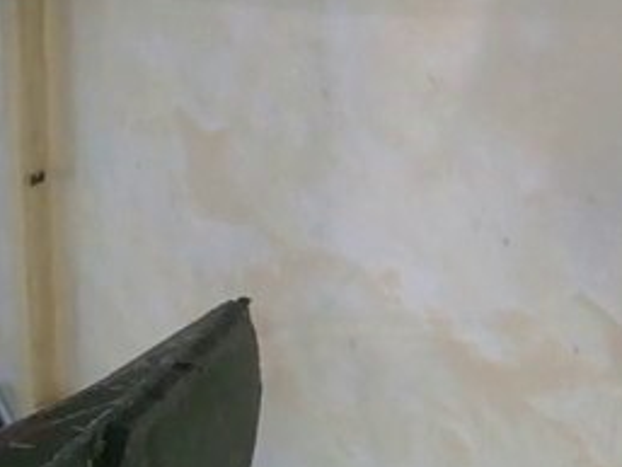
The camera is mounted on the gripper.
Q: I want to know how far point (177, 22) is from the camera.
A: 277 millimetres
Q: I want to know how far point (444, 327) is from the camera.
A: 208 millimetres
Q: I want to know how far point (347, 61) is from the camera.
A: 215 millimetres
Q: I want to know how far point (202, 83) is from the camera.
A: 274 millimetres
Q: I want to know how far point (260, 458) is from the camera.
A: 298 millimetres
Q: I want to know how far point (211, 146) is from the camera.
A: 278 millimetres
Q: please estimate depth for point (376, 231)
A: 220 millimetres
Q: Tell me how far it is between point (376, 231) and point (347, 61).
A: 35 millimetres
